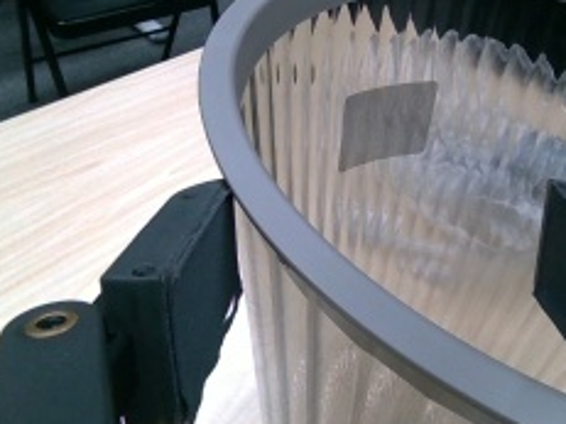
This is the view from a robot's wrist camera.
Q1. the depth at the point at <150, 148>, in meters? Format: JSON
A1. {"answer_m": 0.521}

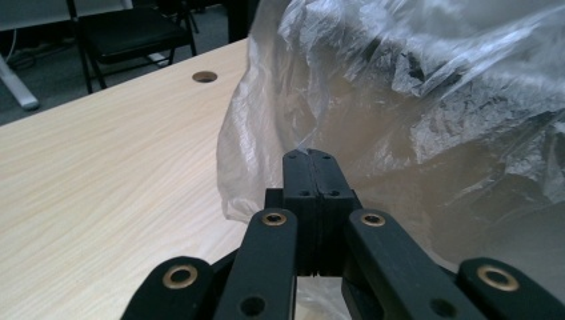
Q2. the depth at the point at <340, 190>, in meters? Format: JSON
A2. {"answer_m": 0.085}

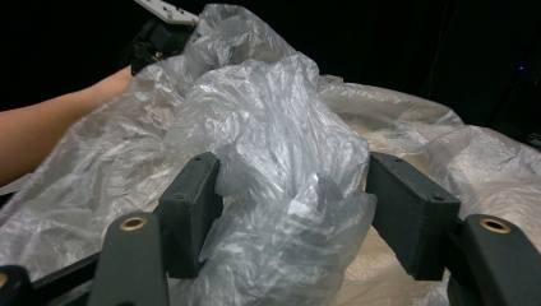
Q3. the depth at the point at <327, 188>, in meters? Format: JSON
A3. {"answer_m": 0.087}

